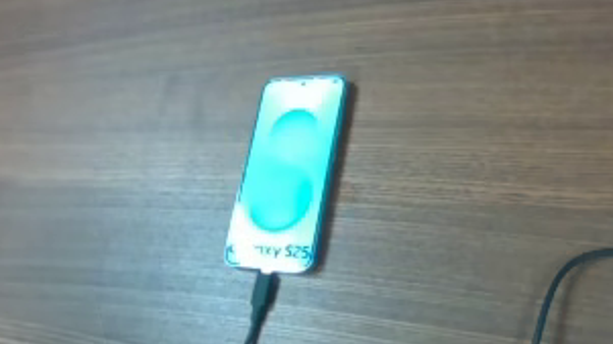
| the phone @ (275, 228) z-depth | 17.9 inches |
